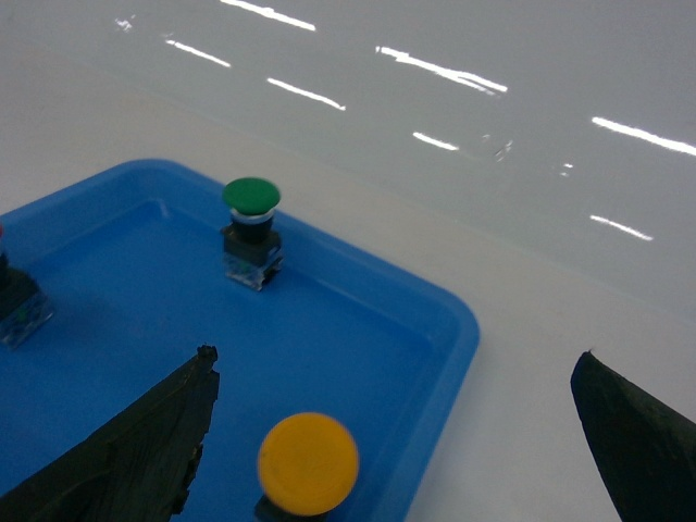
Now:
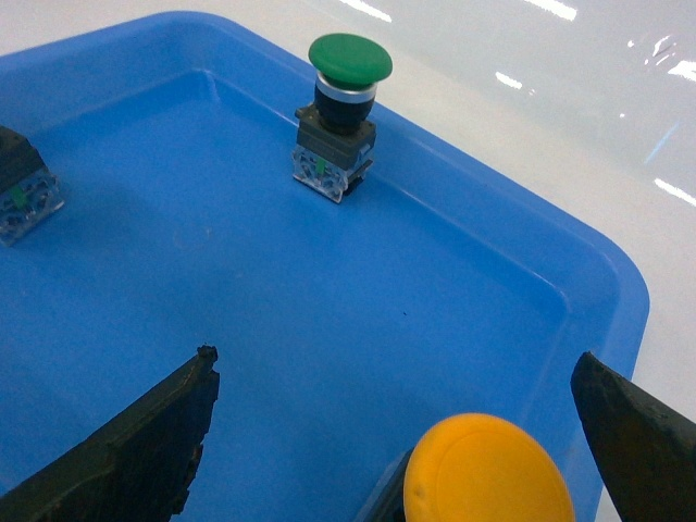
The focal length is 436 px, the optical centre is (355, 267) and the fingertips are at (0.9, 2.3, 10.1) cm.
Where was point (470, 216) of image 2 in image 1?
[360, 290]
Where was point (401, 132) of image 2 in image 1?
[302, 233]
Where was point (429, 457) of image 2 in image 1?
[273, 435]
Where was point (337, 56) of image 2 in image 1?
[242, 195]
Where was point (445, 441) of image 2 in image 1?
[284, 427]
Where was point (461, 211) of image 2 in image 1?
[353, 286]
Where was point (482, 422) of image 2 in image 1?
[309, 416]
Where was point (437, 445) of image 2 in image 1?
[279, 429]
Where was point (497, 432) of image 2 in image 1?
[315, 421]
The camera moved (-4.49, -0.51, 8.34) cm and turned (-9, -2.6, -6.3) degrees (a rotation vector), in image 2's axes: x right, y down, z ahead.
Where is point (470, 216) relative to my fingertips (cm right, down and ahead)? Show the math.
In image 1: (360, 290)
Lens distortion: small
Corrected for the turn = (360, 290) rotated by (9, 2.6, 6.3) degrees = (381, 223)
Parallax in x = 381 - 470 = -89 px
Pixels from centre = 381 - 355 = 26 px
Depth = (focal length * move right - pixels from centre * move ahead) / parallax = (436 * (-4.49) - 26 * 8.34) / (-89) = (-1957.64 - 216.84) / (-89) = -2174.48 / (-89) = 24.4 cm
Right of the camera = (x - centre x) * depth / focal length = (470 - 355) * 24.4 / 436 = 6.4 cm
Down from the camera = (y - centre y) * depth / focal length = (216 - 267) * 24.4 / 436 = -2.9 cm
Offset = (right, down, depth) - fingertips = (6.4, -2.9, 24.4) - (0.9, 2.3, 10.1) = (5.5, -5.2, 14.3) cm
Between the fingers? no
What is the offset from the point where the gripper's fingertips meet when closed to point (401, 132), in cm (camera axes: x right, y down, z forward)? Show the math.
In image 1: (302, 233)
Lens distortion: small
Corrected for the turn = (302, 233) rotated by (9, 2.6, 6.3) degrees = (329, 158)
Parallax in x = 329 - 401 = -72 px
Pixels from centre = 329 - 355 = -26 px
Depth = (focal length * move right - pixels from centre * move ahead) / parallax = (436 * (-4.49) - (-26) * 8.34) / (-72) = (-1957.64 - (-216.84)) / (-72) = -1740.8 / (-72) = 24.2 cm
Right of the camera = (x - centre x) * depth / focal length = (401 - 355) * 24.2 / 436 = 2.6 cm
Down from the camera = (y - centre y) * depth / focal length = (132 - 267) * 24.2 / 436 = -7.5 cm
Offset = (right, down, depth) - fingertips = (2.6, -7.5, 24.2) - (0.9, 2.3, 10.1) = (1.7, -9.8, 14.1) cm
Between the fingers? no
